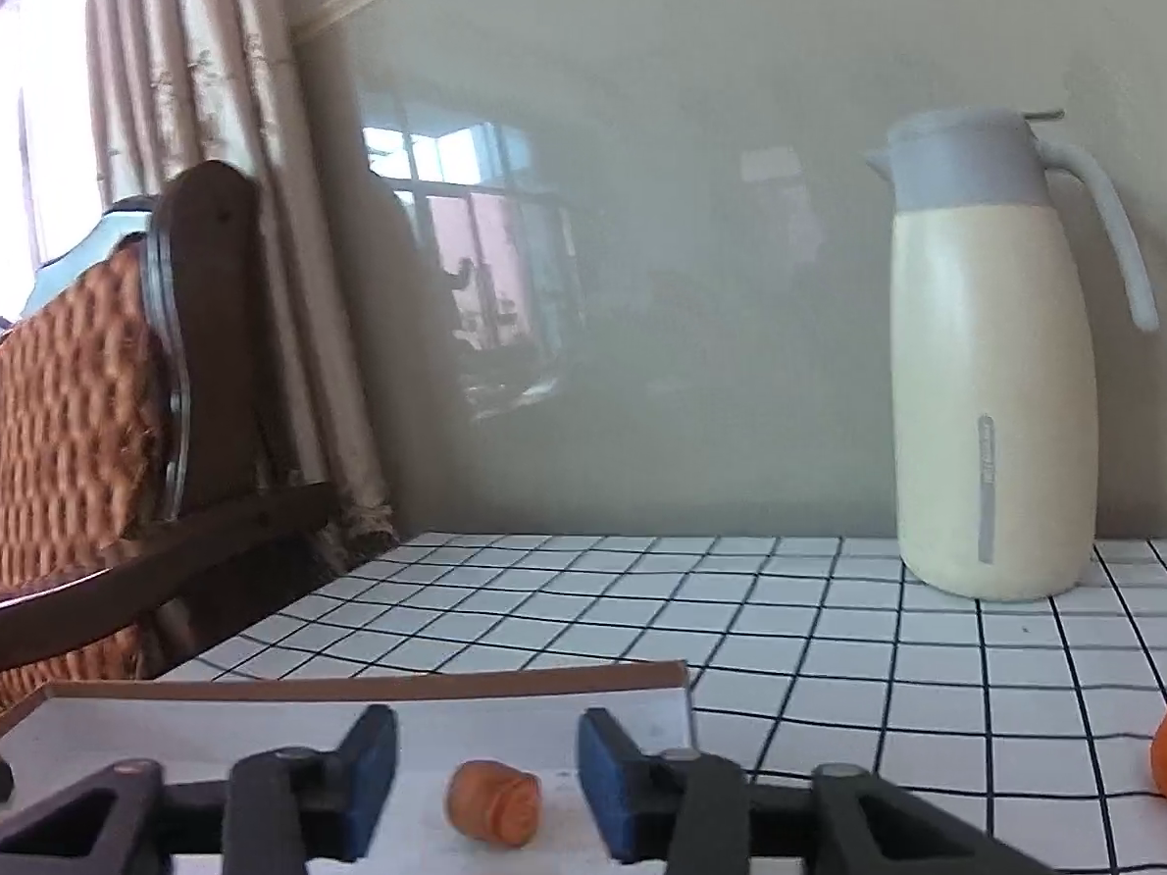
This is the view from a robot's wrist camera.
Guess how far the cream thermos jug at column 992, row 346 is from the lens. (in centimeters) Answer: The depth is 30.4 cm.
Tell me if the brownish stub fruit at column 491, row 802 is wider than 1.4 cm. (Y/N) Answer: Y.
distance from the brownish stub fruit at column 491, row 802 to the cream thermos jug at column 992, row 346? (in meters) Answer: Just about 0.329 m.
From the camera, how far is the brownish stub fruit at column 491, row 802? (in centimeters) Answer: The depth is 24.3 cm.
